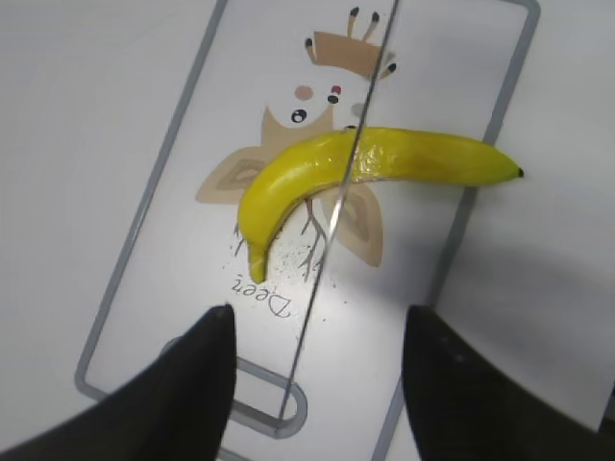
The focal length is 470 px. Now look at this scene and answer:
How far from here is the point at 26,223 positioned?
1.218 ft

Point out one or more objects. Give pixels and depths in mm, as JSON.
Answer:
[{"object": "thin blade", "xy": [333, 221], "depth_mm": 326}]

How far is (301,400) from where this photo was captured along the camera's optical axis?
326mm

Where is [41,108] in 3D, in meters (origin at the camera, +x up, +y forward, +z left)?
(0.085, 0.373, 0.210)

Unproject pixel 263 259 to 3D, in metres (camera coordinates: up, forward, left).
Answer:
(-0.030, 0.326, 0.032)

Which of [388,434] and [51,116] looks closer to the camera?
[388,434]

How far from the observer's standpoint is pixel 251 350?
33.3 cm

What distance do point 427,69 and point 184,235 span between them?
20.7cm

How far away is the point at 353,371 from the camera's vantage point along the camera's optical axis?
0.320 metres

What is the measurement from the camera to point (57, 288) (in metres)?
0.364

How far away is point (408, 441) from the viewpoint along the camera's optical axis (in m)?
0.318

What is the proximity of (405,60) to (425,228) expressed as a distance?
0.116 m

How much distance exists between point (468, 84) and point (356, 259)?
0.140 metres

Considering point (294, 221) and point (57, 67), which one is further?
point (57, 67)

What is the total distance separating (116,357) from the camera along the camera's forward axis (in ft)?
1.152

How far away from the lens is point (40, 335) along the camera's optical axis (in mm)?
365

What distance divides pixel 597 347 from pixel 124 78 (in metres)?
0.378

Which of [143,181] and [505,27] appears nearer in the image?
[505,27]
